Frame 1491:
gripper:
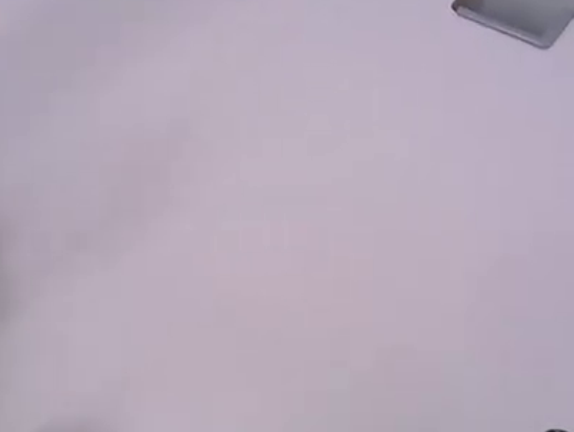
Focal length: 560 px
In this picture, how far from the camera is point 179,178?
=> 315 millimeters.
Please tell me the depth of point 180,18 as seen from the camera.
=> 383 millimeters.
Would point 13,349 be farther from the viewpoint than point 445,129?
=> No.
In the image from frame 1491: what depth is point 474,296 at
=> 263 millimeters.
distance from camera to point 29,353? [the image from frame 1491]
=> 269 millimeters.
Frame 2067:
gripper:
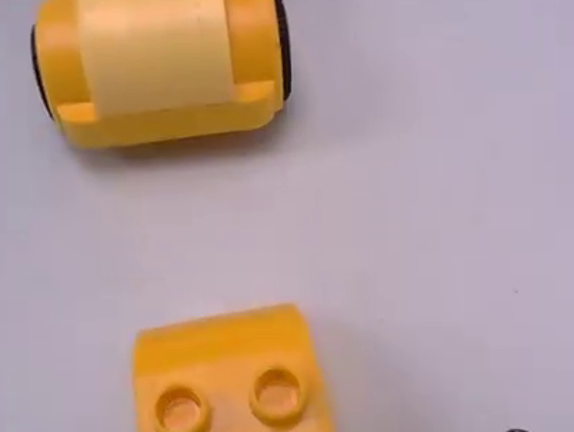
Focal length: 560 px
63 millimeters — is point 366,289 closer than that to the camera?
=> No.
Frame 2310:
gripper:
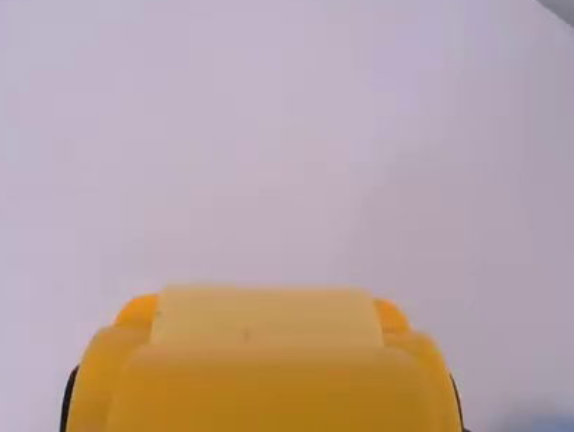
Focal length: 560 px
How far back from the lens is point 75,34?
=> 254 millimeters.
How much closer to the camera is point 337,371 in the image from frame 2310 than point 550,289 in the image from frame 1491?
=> 191 millimeters.
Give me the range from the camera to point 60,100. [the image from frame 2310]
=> 242 millimeters.
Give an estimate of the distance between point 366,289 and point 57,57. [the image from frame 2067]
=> 86 millimeters.
